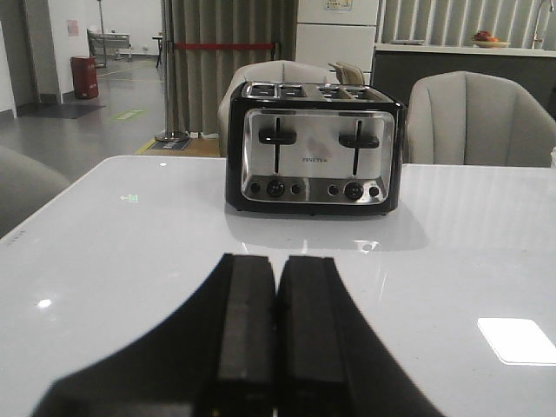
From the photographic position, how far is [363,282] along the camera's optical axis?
0.486 metres

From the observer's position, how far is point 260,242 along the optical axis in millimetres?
570

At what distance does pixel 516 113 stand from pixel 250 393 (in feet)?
5.142

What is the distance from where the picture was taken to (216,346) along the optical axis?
0.244 ft

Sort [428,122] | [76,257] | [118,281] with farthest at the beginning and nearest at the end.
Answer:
[428,122]
[76,257]
[118,281]

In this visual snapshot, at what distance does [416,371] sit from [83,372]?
1.163ft

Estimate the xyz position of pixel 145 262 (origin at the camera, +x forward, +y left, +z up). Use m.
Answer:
(0.510, 0.159, -0.088)

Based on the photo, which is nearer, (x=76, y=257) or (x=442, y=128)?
(x=76, y=257)

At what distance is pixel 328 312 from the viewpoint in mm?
88

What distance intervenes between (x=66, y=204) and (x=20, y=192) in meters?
0.074

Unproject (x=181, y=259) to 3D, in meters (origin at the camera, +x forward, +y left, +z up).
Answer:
(0.520, 0.119, -0.085)

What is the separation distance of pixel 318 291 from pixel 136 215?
0.587m

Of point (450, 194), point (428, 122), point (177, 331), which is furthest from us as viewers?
point (428, 122)

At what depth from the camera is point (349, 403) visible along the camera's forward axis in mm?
65

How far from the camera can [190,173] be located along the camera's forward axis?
2.760 ft

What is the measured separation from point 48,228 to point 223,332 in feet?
1.942

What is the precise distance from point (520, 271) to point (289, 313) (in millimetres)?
533

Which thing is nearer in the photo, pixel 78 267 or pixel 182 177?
pixel 78 267

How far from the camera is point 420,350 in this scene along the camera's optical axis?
1.263 ft

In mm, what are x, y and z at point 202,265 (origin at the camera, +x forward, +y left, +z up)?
(509, 91, -91)

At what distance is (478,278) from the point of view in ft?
1.660

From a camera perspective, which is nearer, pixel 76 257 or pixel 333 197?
pixel 76 257

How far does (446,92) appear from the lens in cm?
142.2
